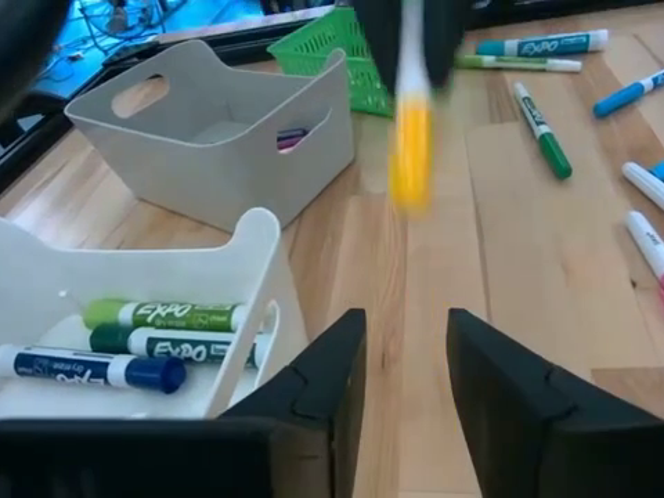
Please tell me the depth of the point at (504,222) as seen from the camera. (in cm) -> About 27.6 cm.
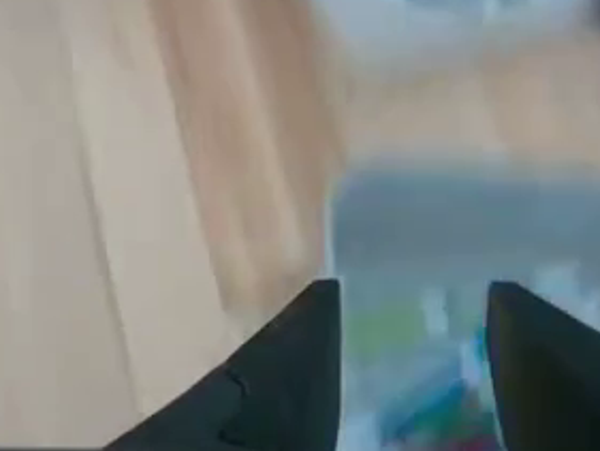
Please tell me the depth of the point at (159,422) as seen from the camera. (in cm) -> About 6.7 cm.
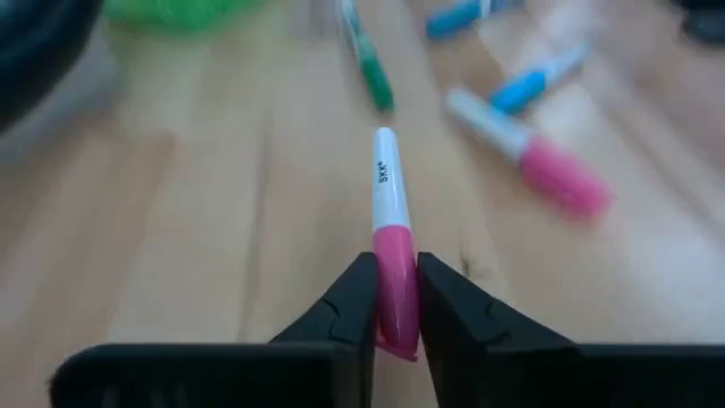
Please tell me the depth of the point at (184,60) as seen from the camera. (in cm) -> About 22.9 cm.
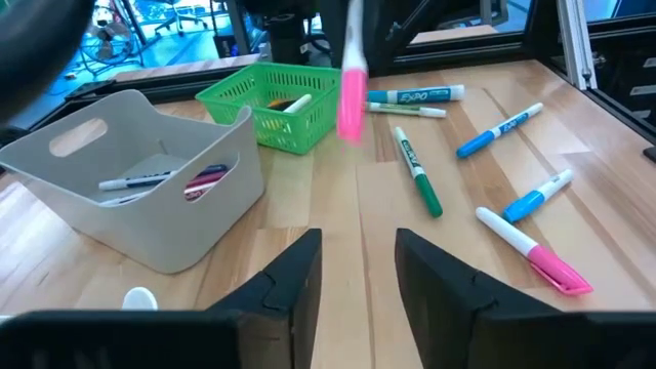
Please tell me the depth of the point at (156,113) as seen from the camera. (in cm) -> About 35.9 cm.
